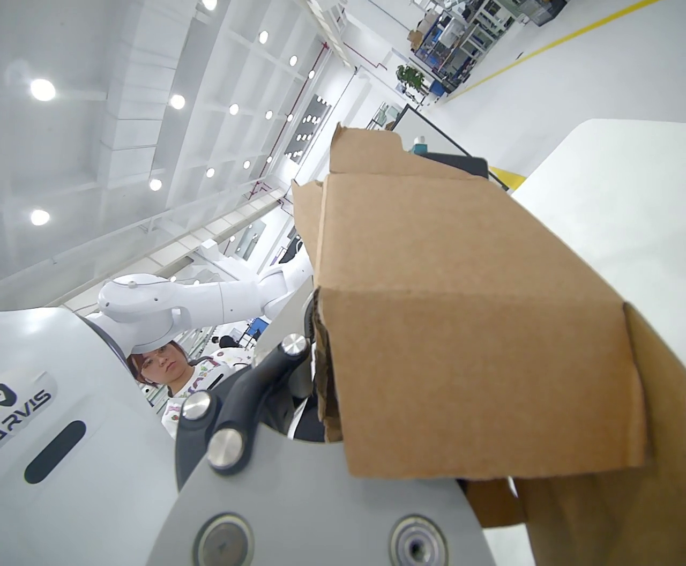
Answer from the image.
<question>Pixel (349,278) is how far from the camera? In inches, please. Answer in JSON.</question>
<answer>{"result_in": 2.5}</answer>
<question>Pixel (209,394) or pixel (238,114): which one is nearer the camera? Answer in JSON.</question>
<answer>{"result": "pixel (209,394)"}</answer>
<question>How much distance separates the camera from the carton at (471,332)? In inches, please. Answer in JSON.</question>
<answer>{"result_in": 2.3}</answer>
<question>Q: distance between pixel (189,203) and the carton at (471,332)? In inches, please. Answer in JSON.</question>
<answer>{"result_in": 264.7}</answer>
